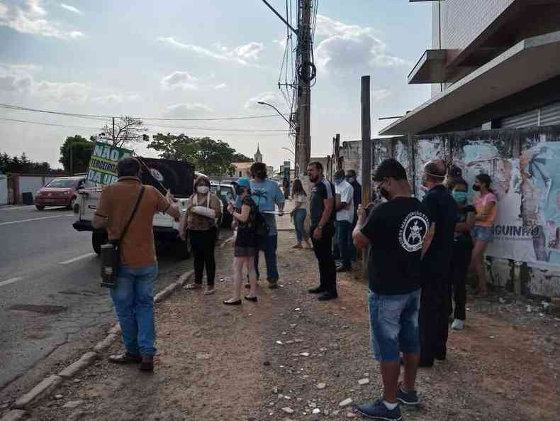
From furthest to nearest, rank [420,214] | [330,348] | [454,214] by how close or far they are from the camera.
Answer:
[330,348], [454,214], [420,214]

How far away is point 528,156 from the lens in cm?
592

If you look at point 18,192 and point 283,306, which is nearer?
point 283,306

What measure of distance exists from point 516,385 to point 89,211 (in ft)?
25.8

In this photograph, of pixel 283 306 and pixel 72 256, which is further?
pixel 72 256

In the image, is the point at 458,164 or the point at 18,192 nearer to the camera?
the point at 458,164

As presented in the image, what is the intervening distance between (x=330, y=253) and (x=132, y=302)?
2904mm

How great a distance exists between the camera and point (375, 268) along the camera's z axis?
9.87 ft

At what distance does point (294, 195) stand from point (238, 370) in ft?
18.6

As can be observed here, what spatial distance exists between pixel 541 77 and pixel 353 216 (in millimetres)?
4343

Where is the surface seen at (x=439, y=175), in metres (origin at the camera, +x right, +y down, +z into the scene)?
(1.27, -0.28, 3.68)

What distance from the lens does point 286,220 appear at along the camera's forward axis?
18953 millimetres

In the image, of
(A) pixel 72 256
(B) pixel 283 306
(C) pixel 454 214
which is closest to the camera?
(C) pixel 454 214

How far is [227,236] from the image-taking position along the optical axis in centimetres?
1402

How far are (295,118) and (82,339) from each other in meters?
16.1

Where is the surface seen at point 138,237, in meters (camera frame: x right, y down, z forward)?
(-1.18, 0.23, 3.86)

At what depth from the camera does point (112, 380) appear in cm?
376

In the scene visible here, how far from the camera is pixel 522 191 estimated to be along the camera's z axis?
19.6 feet

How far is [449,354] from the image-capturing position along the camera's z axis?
4.23m

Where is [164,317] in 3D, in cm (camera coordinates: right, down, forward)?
(-137, 128, 549)

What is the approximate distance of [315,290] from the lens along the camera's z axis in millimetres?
6430

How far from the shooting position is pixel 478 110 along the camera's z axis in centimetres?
1210

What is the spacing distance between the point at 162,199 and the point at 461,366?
296 cm
